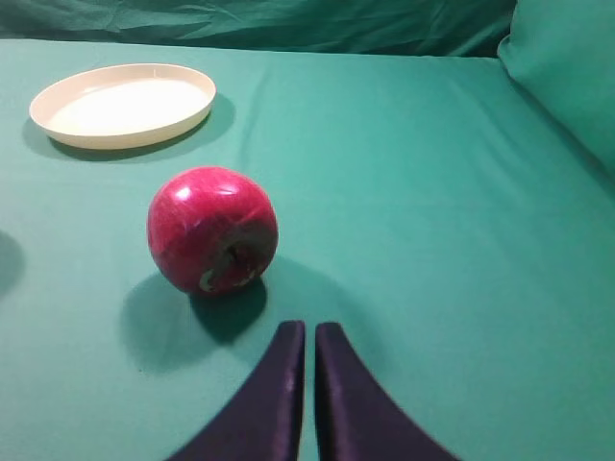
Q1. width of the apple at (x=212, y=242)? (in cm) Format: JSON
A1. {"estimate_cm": 7.7}

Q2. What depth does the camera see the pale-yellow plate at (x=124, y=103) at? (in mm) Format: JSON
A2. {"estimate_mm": 529}

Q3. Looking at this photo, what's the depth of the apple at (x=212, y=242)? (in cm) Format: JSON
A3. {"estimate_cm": 26.5}

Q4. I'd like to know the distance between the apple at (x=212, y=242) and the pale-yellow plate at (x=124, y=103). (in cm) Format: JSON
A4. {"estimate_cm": 33.6}

